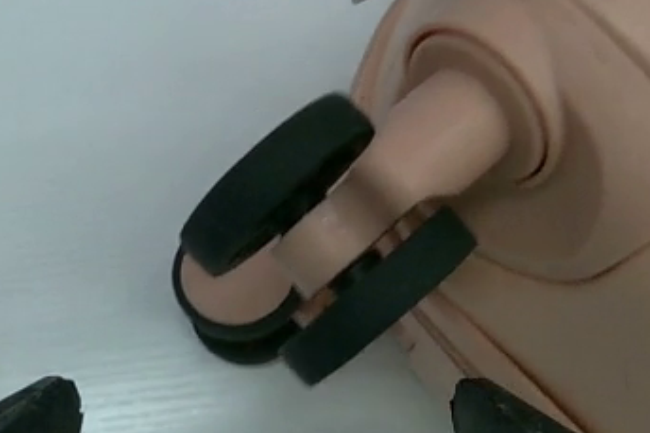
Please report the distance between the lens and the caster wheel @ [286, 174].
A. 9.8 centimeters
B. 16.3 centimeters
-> B. 16.3 centimeters
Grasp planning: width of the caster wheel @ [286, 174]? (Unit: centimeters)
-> 1.9 centimeters
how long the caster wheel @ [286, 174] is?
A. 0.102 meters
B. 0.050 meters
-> B. 0.050 meters
